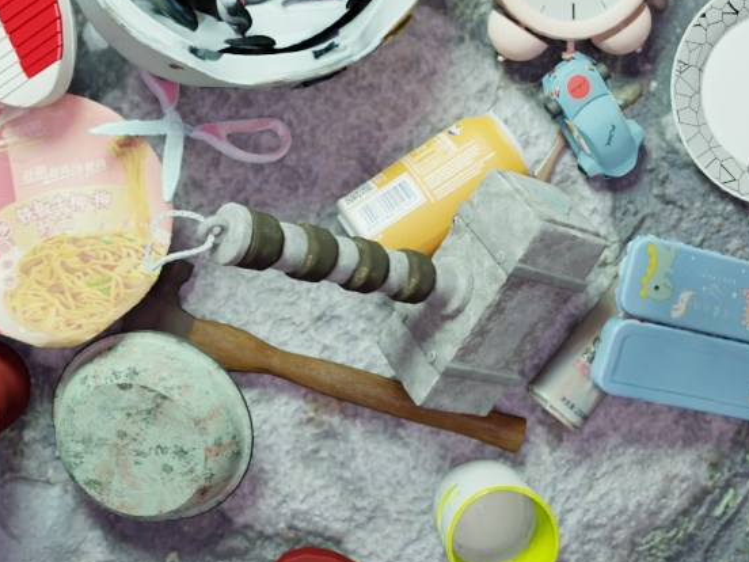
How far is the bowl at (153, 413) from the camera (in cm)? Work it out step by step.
Opposite edges: (53, 427), (253, 428)
Physical size ≈ 14.7 cm
Size in the image = √((253 - 53)² + (428 - 427)²) = 200 px
Focal length ≈ 1250 px
Distance = focal length × physical size / size in the image = 1250 × 14.7 / 200 = 91.9 cm
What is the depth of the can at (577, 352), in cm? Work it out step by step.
Opposite edges: (616, 281), (529, 394)
Physical size ≈ 11.3 cm
Size in the image = √((616 - 529)² + (394 - 281)²) = 143 px
Distance = focal length × physical size / size in the image = 1250 × 11.3 / 143 = 98.8 cm
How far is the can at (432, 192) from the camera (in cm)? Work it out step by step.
Opposite edges: (350, 235), (508, 128)
Physical size ≈ 14.6 cm
Size in the image = √((508 - 350)² + (235 - 128)²) = 191 px
Distance = focal length × physical size / size in the image = 1250 × 14.6 / 191 = 95.5 cm
